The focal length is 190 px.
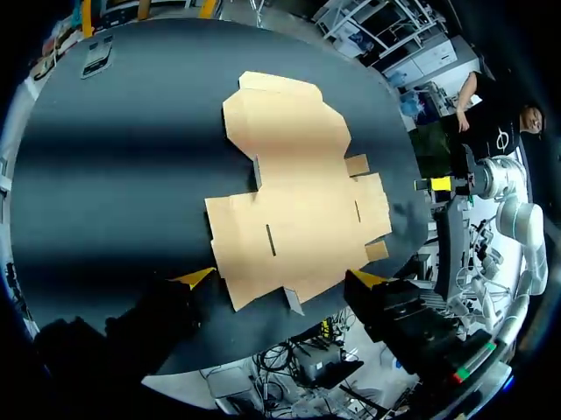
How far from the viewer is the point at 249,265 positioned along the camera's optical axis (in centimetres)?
22.6

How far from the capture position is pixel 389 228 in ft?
1.164

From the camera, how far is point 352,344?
51.47 inches

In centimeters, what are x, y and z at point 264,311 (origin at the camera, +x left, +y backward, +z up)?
(2.5, -22.6, -14.7)

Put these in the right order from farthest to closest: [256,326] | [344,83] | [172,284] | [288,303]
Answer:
1. [344,83]
2. [288,303]
3. [256,326]
4. [172,284]

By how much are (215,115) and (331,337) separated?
152.5 centimetres

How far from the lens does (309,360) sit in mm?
762

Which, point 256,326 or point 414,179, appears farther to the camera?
point 414,179

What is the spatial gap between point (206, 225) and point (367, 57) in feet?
11.928

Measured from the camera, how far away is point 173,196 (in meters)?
0.196

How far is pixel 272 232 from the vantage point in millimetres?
250

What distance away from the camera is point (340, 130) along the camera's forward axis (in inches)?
13.92

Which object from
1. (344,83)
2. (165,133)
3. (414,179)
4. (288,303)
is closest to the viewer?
(165,133)

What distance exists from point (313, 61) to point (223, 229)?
1.526ft

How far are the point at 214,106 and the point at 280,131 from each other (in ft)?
0.372

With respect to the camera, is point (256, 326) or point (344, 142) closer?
point (256, 326)

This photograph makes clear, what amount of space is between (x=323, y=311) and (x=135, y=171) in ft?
1.152

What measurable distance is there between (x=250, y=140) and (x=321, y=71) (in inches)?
12.53

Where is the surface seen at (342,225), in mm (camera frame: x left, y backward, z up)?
(-107, -315, -36)

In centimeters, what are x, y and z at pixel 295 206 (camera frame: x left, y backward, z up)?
(-2.0, -27.4, -0.2)

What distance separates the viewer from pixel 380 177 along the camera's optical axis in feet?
1.344

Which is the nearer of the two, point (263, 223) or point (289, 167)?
point (263, 223)

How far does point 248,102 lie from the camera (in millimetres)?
260
